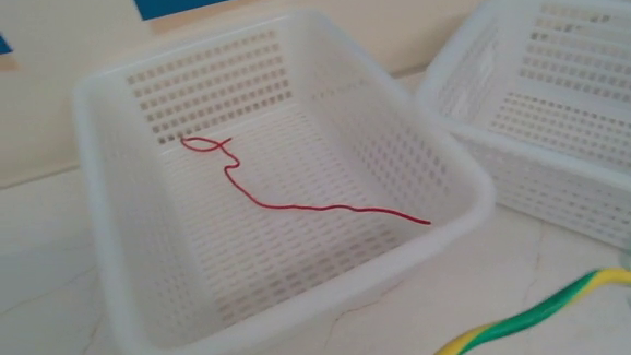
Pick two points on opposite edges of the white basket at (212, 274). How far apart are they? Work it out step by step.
Actual size ~ 25.9 cm
Edges: (95, 232), (435, 134)
Apparent size = sqrt((435 - 95)**2 + (232 - 134)**2) = 354 px
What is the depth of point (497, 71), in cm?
50.4
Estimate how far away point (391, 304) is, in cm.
36.4
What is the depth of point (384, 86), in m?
0.374
